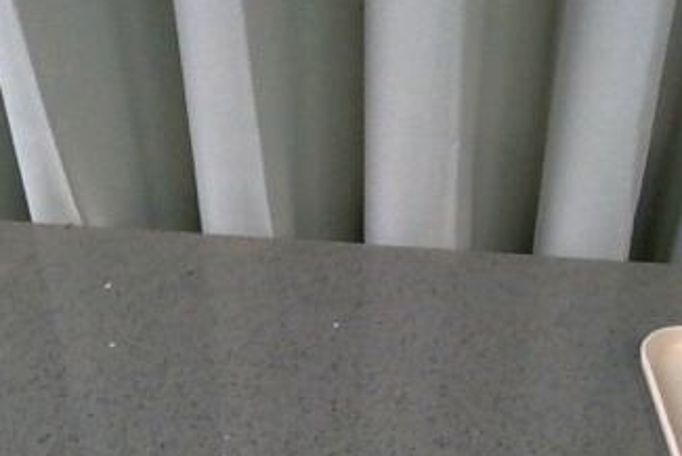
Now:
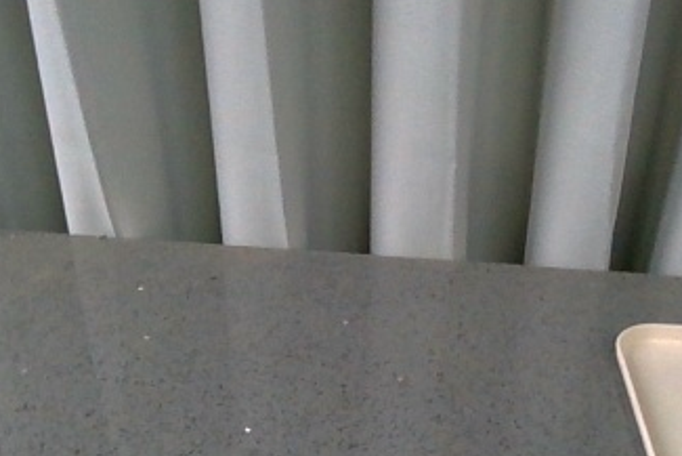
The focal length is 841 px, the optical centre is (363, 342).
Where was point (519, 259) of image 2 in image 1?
[528, 246]
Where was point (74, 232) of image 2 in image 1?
[36, 219]
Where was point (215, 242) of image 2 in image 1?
[192, 230]
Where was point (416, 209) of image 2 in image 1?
[415, 193]
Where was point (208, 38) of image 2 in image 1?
[178, 3]
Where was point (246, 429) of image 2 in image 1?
out of view
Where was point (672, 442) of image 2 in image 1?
out of view
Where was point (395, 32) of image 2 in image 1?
out of view
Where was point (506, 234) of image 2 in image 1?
[514, 217]
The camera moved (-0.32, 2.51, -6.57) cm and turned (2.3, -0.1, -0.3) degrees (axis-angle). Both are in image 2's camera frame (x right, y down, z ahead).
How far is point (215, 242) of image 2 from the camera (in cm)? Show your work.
Match in image 1: (192, 230)
Lens distortion: small
Without the rotation = (192, 230) rotated by (-2.3, 0.1, 0.3) degrees = (195, 263)
Parallax in y = 263 - 242 = 21 px
Pixels from centre = 263 - 342 = -79 px
Depth = (focal length × move down - pixels from centre × move ahead) / parallax = (841 × 2.51 - (-79) × (-6.57)) / 21 = (2110.91 - 519.03) / 21 = 1591.88 / 21 = 75.8 cm
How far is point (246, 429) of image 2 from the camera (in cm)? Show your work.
Match in image 1: out of view, so can't triangulate
Depth ≈ 49.8 cm
